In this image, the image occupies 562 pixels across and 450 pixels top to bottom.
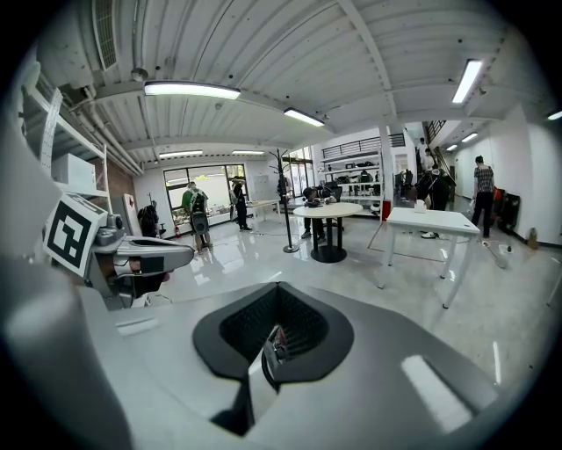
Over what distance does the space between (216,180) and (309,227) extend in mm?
4369

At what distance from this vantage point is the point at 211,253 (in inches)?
97.76

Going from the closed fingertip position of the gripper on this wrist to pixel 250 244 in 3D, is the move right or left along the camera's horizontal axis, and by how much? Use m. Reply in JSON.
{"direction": "left", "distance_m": 0.597}

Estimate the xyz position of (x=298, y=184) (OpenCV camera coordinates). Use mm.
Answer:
(847, -1768, 6021)

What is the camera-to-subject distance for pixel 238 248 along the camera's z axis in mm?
2580

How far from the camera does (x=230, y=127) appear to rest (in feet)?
8.884

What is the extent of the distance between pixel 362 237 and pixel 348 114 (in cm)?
291.2

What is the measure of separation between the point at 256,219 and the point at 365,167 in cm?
389.6

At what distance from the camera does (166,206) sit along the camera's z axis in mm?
3793

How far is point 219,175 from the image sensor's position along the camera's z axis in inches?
198.81

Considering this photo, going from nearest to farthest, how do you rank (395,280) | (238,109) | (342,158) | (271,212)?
1. (395,280)
2. (238,109)
3. (342,158)
4. (271,212)

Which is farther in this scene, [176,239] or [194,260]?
[176,239]

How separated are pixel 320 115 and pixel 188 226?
5308 mm

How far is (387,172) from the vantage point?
270.5cm

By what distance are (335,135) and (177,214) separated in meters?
6.019

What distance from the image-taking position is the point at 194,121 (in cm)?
202.6

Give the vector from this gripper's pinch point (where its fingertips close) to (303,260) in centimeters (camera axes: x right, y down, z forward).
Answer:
(34.2, 50.0, 173.1)

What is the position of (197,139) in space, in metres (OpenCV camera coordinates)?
(-2.052, -2.050, 2.663)

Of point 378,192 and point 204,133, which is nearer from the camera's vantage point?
point 204,133

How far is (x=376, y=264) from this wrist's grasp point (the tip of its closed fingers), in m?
1.826

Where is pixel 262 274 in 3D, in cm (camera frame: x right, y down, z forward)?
(-23.2, 68.6, 164.9)

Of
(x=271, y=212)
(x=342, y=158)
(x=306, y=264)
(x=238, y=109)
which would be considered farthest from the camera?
(x=271, y=212)

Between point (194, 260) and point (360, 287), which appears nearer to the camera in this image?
point (360, 287)

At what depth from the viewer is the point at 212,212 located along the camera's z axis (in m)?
5.008

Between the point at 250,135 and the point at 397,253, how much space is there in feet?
14.107

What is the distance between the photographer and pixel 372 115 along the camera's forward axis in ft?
7.784

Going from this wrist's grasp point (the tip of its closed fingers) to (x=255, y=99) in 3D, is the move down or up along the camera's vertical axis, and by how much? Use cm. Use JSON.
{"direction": "up", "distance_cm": 200.2}
